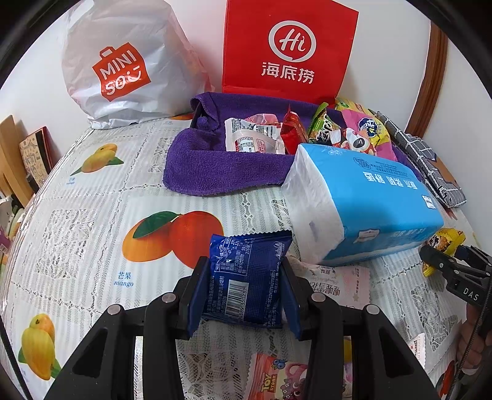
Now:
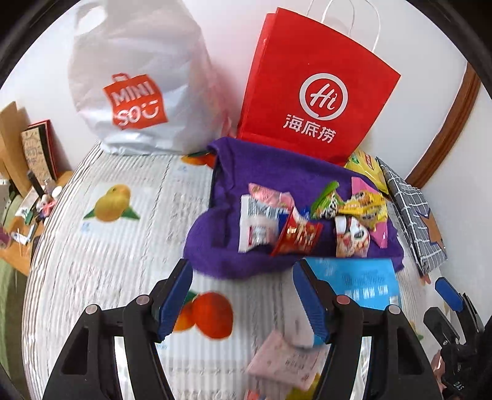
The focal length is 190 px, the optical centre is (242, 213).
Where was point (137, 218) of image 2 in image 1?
[121, 163]
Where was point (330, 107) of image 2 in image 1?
[300, 49]
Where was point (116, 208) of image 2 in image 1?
[102, 160]
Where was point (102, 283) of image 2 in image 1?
[77, 222]
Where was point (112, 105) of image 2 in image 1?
[101, 80]
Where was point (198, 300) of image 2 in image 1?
[178, 222]
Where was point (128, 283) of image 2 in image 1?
[102, 216]
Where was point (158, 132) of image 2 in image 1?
[143, 94]
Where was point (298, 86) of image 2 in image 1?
[265, 35]
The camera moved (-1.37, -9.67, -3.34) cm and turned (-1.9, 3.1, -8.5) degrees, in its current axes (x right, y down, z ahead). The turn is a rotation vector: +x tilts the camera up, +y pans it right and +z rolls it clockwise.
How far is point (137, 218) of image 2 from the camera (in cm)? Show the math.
Match in image 1: (121, 163)
Lens distortion: too large to triangulate
Estimated depth ≈ 21.4 cm
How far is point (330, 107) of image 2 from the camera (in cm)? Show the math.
Match in image 1: (300, 49)
Lens distortion: too large to triangulate
Estimated depth ≈ 24.9 cm
